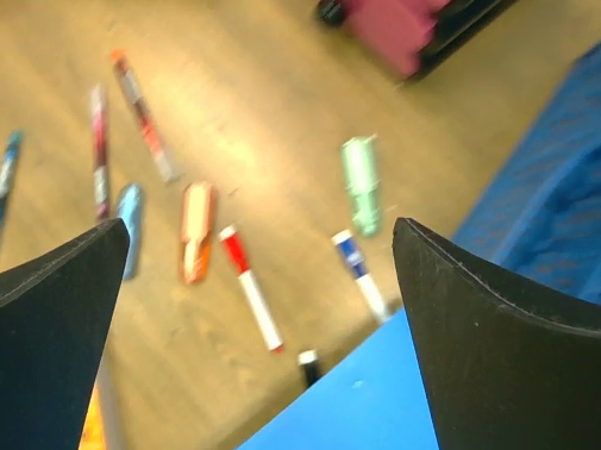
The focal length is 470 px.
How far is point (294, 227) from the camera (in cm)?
41.4
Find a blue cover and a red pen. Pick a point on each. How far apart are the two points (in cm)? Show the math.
Blue cover: at (565, 216), depth ≈ 33.6 cm
Red pen: at (232, 243), depth ≈ 40.3 cm
Gap across the image ≈ 25.0 cm
Depth gap = 40.3 − 33.6 = 6.7 cm
Total distance = √(gap across the image² + depth gap²) = √(25.0² + 6.7²) = 25.9 cm
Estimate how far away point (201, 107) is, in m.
0.44
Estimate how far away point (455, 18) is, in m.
0.33
